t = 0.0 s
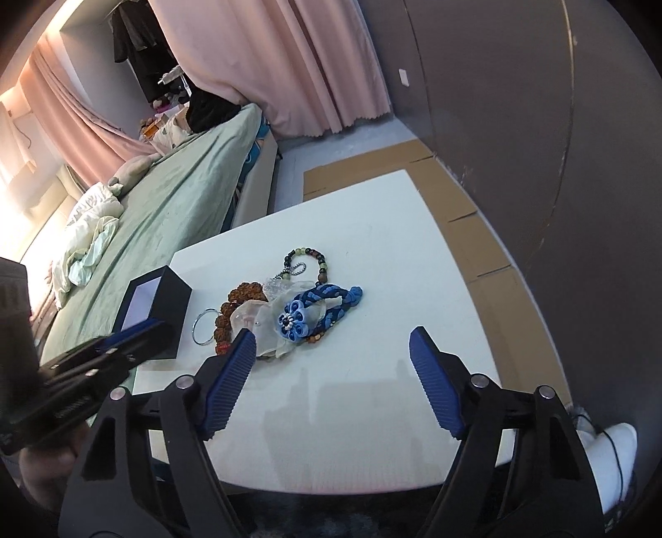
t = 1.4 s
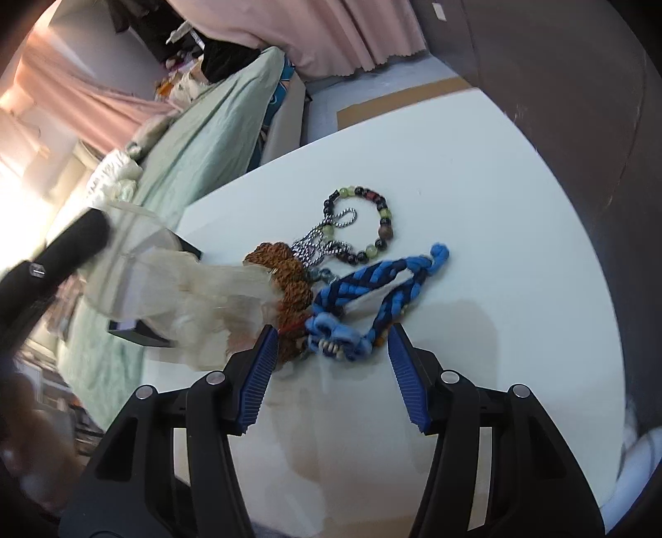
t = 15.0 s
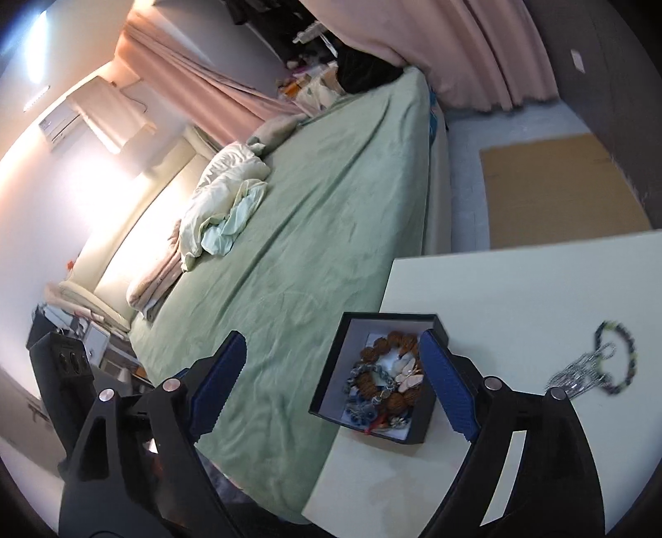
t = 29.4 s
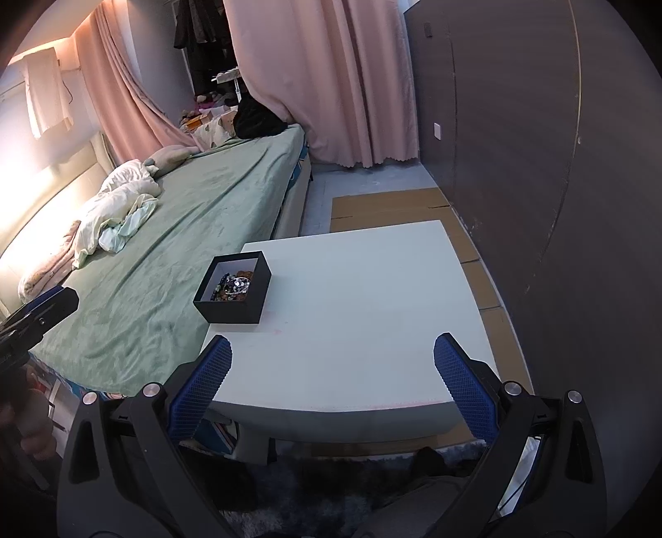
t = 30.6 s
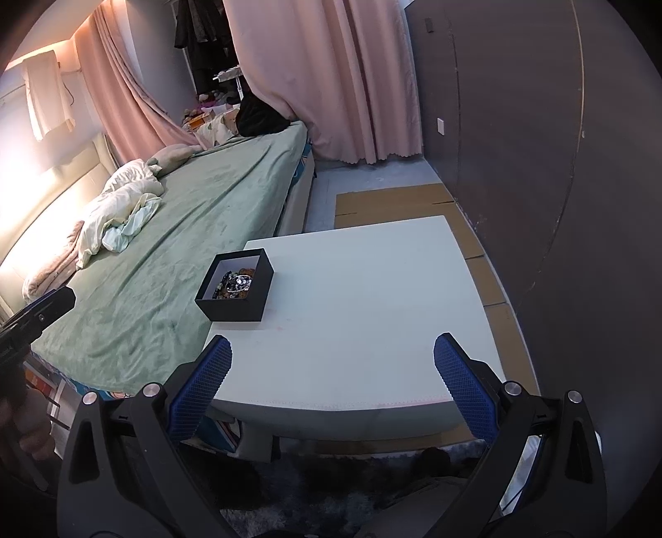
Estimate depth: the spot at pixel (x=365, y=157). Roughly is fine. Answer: 1757 millimeters
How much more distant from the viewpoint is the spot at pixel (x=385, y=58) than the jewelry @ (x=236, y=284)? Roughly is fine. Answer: 765 millimeters
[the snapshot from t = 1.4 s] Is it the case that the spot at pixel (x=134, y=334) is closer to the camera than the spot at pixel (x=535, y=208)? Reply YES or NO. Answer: NO
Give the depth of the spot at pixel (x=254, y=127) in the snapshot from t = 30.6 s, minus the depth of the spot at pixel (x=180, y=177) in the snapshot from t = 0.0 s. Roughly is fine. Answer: 606 millimeters
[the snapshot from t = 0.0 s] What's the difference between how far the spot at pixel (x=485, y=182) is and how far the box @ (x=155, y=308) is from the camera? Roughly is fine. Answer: 440 millimeters
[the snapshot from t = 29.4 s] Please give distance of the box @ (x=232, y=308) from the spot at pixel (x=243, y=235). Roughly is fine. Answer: 310 millimeters
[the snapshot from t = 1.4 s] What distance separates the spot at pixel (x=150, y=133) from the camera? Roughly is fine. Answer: 1203 millimeters
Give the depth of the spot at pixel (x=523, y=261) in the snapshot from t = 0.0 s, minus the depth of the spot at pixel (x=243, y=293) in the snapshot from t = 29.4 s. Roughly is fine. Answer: 166 millimeters
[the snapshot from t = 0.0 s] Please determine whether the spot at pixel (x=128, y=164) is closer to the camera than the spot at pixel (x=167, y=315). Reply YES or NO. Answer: NO
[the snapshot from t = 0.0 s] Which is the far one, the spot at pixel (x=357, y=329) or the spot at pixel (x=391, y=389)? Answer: the spot at pixel (x=357, y=329)
